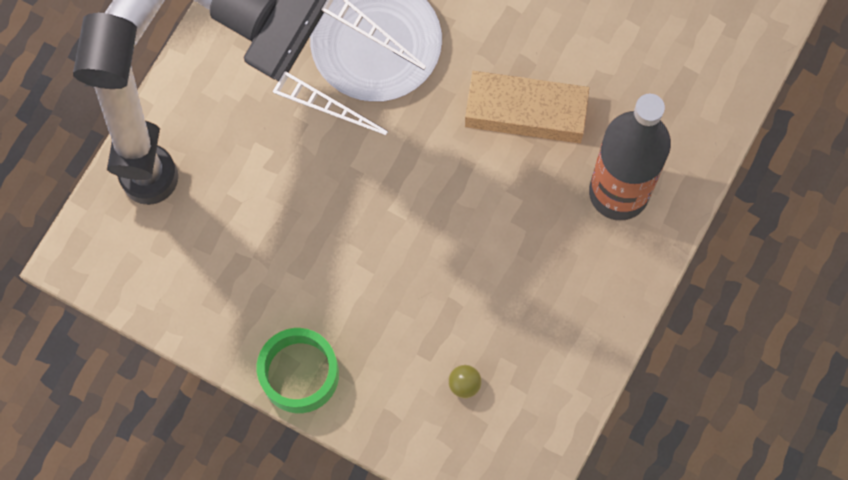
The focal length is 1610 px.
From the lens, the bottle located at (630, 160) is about 179 centimeters away.
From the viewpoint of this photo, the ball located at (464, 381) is 189 centimeters away.
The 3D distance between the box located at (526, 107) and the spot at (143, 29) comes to 55 centimeters.
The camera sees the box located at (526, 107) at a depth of 198 centimeters.
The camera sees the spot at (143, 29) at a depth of 161 centimeters.
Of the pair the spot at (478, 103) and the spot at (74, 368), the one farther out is the spot at (74, 368).
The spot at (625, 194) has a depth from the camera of 188 centimeters.
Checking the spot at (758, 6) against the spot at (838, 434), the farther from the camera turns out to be the spot at (838, 434).
